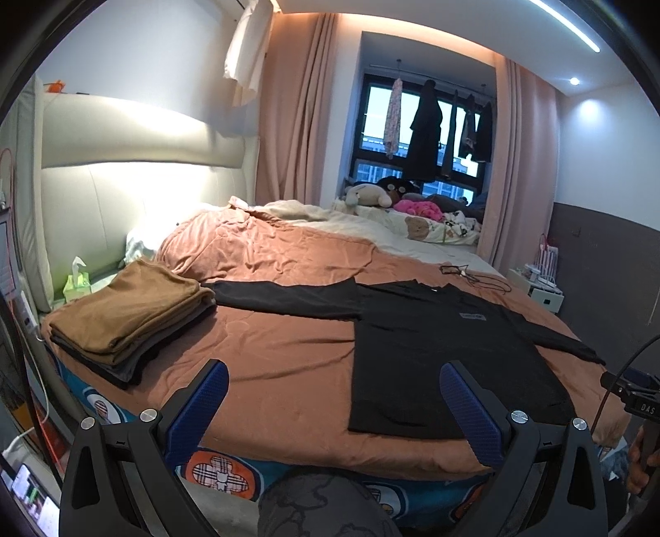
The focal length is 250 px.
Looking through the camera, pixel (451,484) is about 11.8 in away.
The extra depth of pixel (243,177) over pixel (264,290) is 37.4 in.
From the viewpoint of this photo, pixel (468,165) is 89.0 in away.
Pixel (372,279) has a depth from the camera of 35.7 in.
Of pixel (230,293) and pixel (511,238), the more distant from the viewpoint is pixel (511,238).
